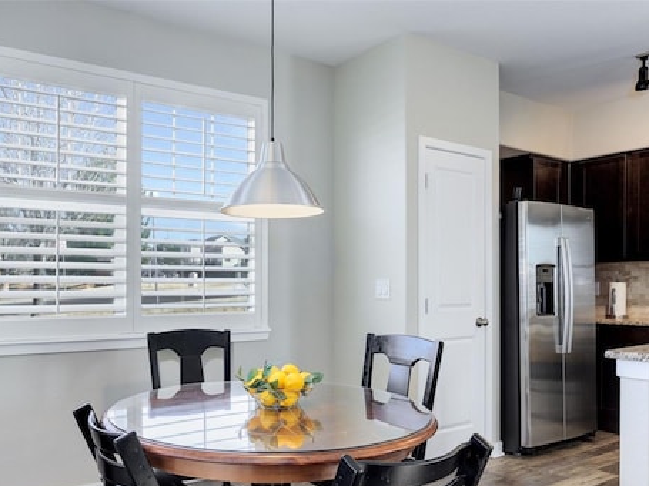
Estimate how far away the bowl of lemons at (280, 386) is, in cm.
197.8
